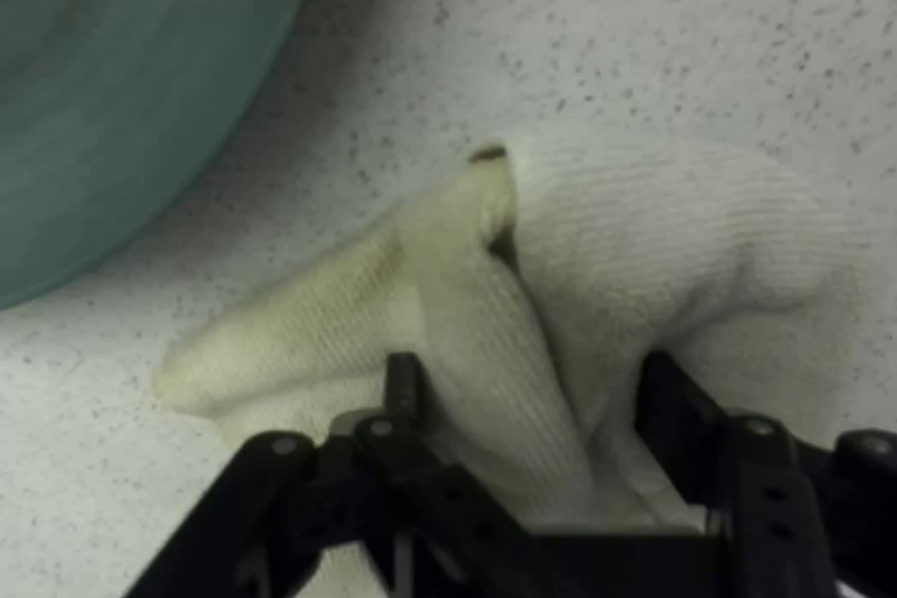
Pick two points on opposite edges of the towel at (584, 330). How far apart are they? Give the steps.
Physical span ≈ 13.8 cm
Edge pixels: (282, 286), (850, 369)
Span in pixels = √((850 - 282)² + (369 - 286)²) = 574 px
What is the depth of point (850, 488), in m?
0.113
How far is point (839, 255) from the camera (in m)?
0.130
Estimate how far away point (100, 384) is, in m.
0.183
